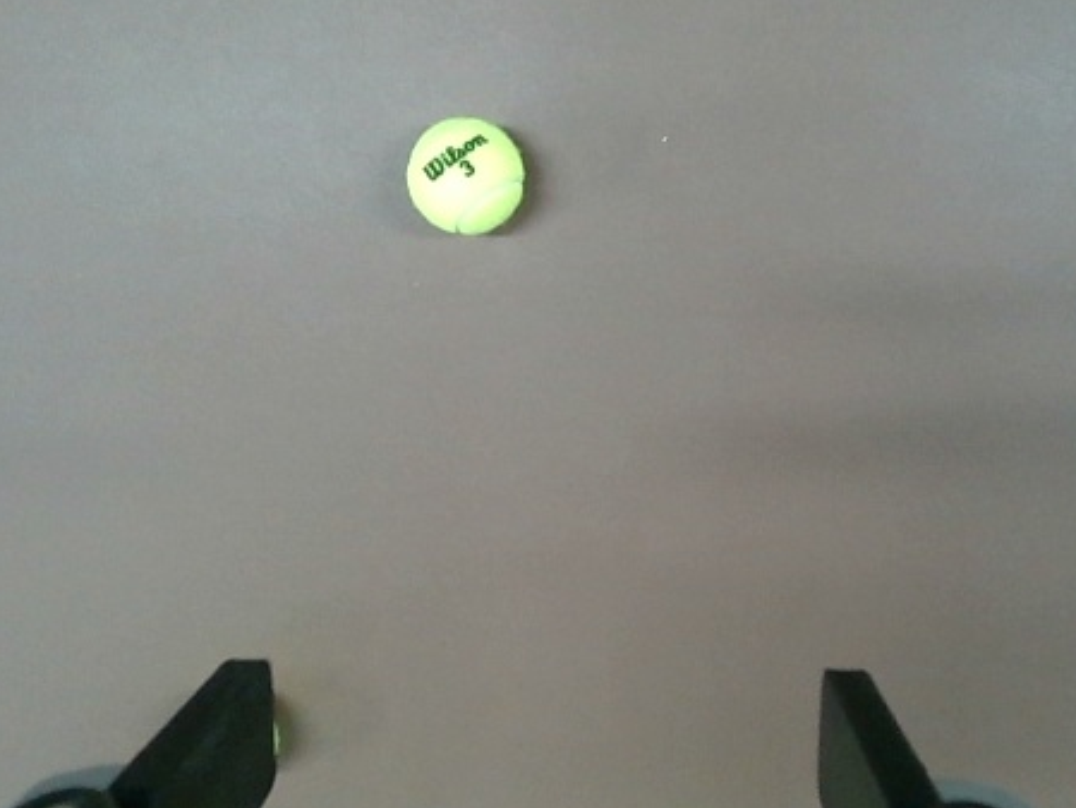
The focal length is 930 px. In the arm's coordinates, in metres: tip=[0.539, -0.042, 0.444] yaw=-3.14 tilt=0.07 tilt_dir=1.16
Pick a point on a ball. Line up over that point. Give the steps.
Ball: pixel (468, 176)
Where the gripper would land: (610, 361)
Offset right in the image ≈ -0.078 m
Offset up in the image ≈ 0.117 m
Image right, in the arm's axes = (cos(yaw), sin(yaw)) = (cos(-3.14), sin(-3.14)) = (-1.000, -0.002)
Image up, in the arm's axes = (-sin(yaw), cos(yaw)) = (0.002, -1.000)
Move = offset right · image right + offset up · image up = -0.078 · (-1.000, -0.002) + 0.117 · (0.002, -1.000) = (0.078, -0.117) m
New position = tip + move = (0.539, -0.042) + (0.078, -0.117) = (0.617, -0.159) m
Length of the move = √(0.078² + (-0.117)²) = 0.141 m
Lined up before the move (within 0.02 m)? 0.141 ≥ 0.02, so no
